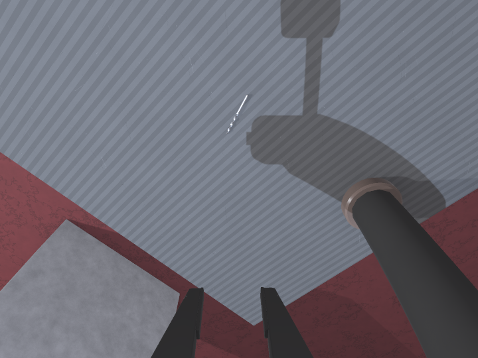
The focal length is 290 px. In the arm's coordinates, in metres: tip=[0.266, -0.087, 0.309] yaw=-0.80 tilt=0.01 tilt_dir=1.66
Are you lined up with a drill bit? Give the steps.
Drill bit: at (238, 113)
Spot straight below the gripper: (234, 120)
Error right in the image: about 0.005 m
Error up in the image: about 0.011 m
Image right, in the arm's axes = (cos(yaw), sin(yaw)) = (cos(-0.80), sin(-0.80)) = (0.697, -0.717)
Image up, in the arm's axes = (-sin(yaw), cos(yaw)) = (0.717, 0.697)
Move = error right * image right + error up * image up = 0.005 * (0.697, -0.717) + 0.011 * (0.717, 0.697) = (0.011, 0.004) m
Target = tip + move = (0.266, -0.087) + (0.011, 0.004) = (0.277, -0.083) m
Length of the move = sqrt(0.011^2 + 0.004^2) = 0.012 m
Lined up (within 0.02 m)? 0.012 < 0.02, so yes
